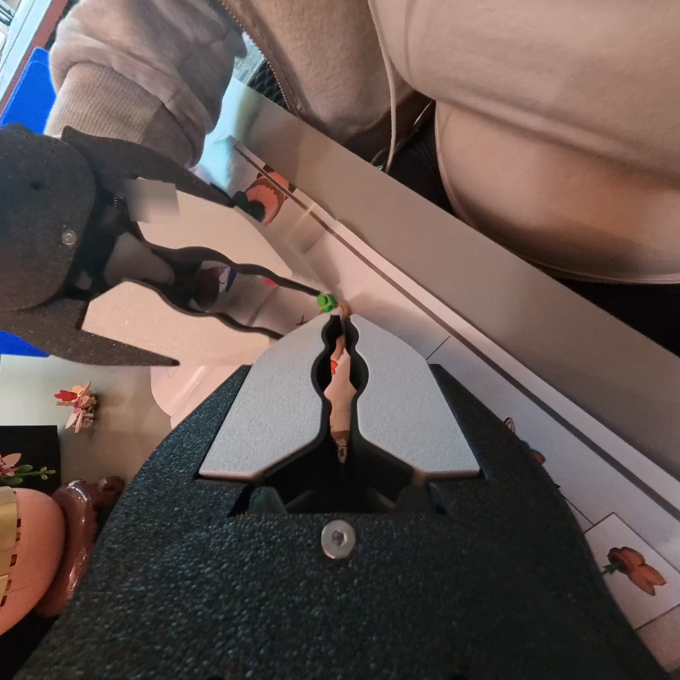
Find the distance between the flower assembly @ [78, 406] and the camera. (Unit: centimeters) 25.8 cm
Quick check: how far is point [221, 122] from the flower assembly @ [78, 406], in centimeters? 29.8 cm
Is point [504, 52] nearer to the point the photo was taken from than point [155, 52]? Reply YES or NO. YES
Tell me: point [254, 134] or point [365, 440], which is nearer the camera? Point [365, 440]
How far does point [265, 663] lie from the point of view of this shot, in centimeters? 3.8 cm
For this image, determine the depth of point [221, 122]. (Unit: centimeters) 28.1 cm
Depth estimate for point [307, 429], please. (Unit: centimeters) 7.4 cm
